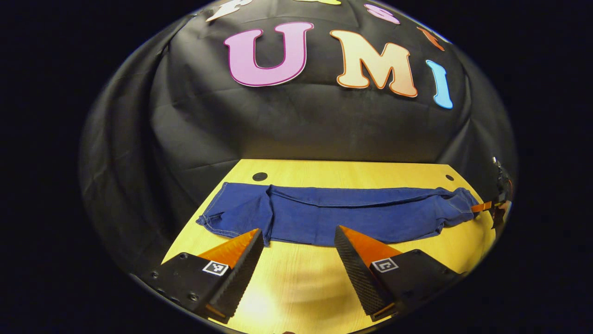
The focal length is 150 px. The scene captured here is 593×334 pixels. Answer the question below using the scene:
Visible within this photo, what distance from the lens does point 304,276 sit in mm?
206

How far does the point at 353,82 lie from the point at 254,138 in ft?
1.412

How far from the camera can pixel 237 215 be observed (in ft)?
1.056

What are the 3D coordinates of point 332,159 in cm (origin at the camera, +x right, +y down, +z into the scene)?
(14.4, -4.8, 57.3)

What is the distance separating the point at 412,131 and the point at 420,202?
0.337 meters

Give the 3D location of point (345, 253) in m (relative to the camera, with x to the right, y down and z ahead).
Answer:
(0.043, 0.082, 0.104)

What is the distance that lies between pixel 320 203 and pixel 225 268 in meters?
0.324

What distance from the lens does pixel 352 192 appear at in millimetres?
402

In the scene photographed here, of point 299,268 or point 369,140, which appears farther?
point 369,140

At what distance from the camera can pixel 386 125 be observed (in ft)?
1.495

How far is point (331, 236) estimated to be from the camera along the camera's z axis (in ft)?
0.922

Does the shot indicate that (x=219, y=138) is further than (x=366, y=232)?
Yes

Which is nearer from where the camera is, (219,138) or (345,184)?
(345,184)

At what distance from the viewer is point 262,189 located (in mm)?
420

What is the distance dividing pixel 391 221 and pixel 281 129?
481 mm

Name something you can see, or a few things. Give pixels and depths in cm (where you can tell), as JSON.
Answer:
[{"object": "waist", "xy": [458, 204]}, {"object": "jeans", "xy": [343, 213], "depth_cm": 33.7}, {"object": "cuffs", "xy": [215, 219], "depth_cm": 31.1}, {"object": "wooden table", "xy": [296, 278], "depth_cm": 20.2}]

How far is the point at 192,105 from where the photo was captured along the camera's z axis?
447mm

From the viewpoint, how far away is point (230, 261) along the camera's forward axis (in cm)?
7.8
